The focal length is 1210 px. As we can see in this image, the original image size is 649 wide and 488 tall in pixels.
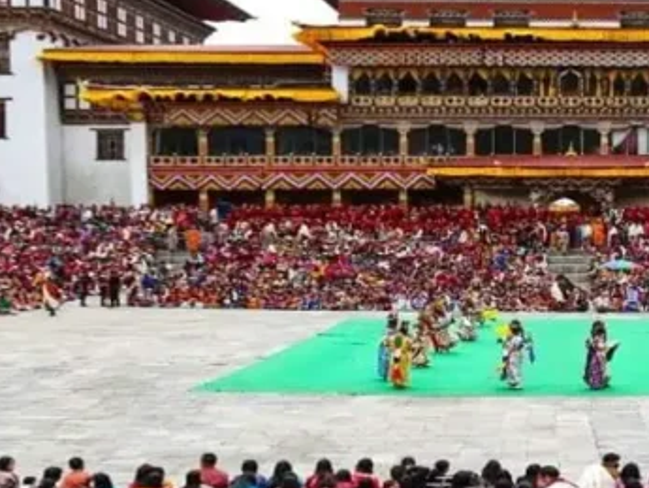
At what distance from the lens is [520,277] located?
125 ft

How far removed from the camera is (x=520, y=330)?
2242 cm

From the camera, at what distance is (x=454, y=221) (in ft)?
145

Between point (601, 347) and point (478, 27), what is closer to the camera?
point (601, 347)

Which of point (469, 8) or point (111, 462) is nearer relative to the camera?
point (111, 462)

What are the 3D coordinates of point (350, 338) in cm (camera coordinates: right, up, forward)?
(68, -231, 3000)

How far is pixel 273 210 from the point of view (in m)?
47.3

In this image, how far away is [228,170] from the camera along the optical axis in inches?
1927

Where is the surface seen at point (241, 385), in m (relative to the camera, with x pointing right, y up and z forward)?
(-1.43, -2.54, 22.33)

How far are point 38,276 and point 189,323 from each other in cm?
855

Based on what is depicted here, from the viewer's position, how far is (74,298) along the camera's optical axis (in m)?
41.0

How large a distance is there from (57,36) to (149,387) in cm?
3234

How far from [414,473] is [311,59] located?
40.0m

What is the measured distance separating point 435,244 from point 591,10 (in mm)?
15390

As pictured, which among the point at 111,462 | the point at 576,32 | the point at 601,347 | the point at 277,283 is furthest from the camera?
the point at 576,32

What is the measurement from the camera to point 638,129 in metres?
47.6

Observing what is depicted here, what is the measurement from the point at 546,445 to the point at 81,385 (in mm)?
9856

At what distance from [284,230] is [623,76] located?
1523cm

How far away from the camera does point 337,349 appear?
27.7 metres

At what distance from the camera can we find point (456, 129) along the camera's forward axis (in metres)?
48.8

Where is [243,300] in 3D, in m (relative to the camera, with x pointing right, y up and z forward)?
(-2.46, -1.79, 39.34)

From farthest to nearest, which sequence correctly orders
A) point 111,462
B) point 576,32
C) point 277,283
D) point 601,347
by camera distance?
1. point 576,32
2. point 277,283
3. point 601,347
4. point 111,462

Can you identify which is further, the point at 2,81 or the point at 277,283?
the point at 2,81
